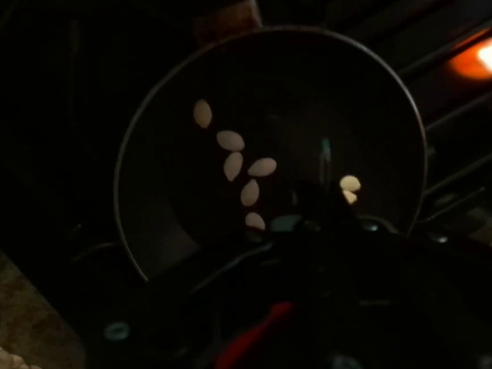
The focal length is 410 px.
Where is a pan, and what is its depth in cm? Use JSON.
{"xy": [282, 103], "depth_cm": 28.1}
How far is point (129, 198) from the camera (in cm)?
25.1
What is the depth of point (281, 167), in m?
0.292
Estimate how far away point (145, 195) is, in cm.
26.4
